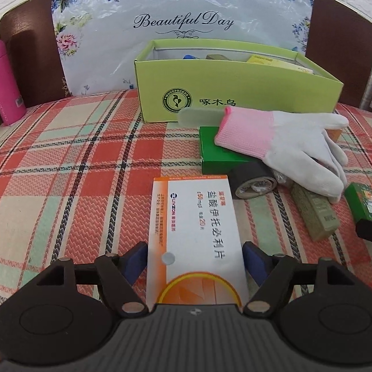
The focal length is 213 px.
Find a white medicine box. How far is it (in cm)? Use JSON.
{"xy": [195, 229], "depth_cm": 14.1}
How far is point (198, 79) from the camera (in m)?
0.22
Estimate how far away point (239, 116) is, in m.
0.20
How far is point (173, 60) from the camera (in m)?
0.20
